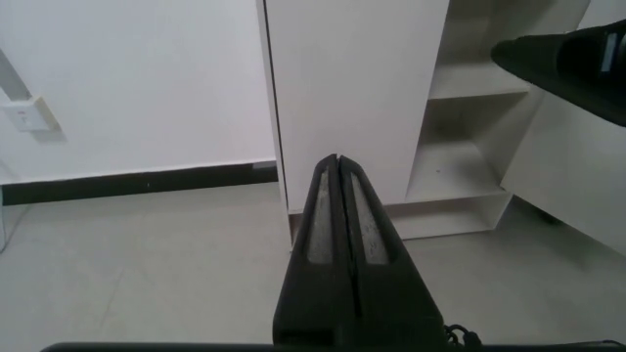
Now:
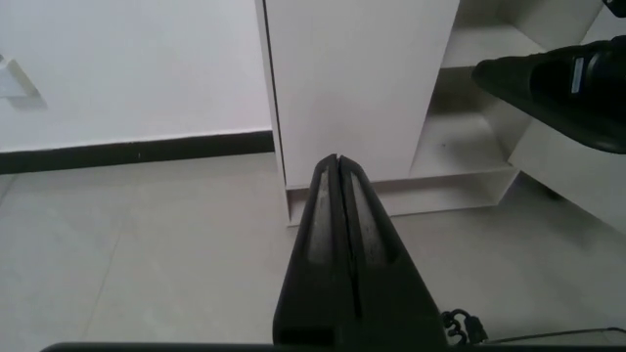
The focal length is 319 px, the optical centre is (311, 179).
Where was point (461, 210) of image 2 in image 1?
[458, 235]
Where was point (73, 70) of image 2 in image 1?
[93, 106]
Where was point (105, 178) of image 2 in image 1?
[114, 207]
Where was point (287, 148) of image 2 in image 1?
[288, 169]
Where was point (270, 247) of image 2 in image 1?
[272, 272]
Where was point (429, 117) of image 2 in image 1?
[422, 144]
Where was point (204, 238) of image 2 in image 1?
[209, 263]
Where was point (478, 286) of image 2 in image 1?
[479, 310]
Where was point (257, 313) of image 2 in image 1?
[259, 337]
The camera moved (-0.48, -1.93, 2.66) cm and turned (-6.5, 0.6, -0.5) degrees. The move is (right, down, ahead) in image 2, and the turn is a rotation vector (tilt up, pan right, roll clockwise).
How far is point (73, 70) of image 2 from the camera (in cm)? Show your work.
Match in image 1: (93, 106)
Lens distortion: small
Without the rotation = (93, 106) rotated by (6.5, -0.6, 0.5) degrees = (81, 64)
Shift in x = 81 - 73 = 8 px, too small to triangulate
Estimated depth ≈ 56.1 cm
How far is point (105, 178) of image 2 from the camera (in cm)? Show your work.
Match in image 1: (114, 207)
Lens distortion: small
Without the rotation = (114, 207) rotated by (6.5, -0.6, 0.5) degrees = (110, 169)
Shift in y = 169 - 178 = -9 px, too small to triangulate
Estimated depth ≈ 68.0 cm
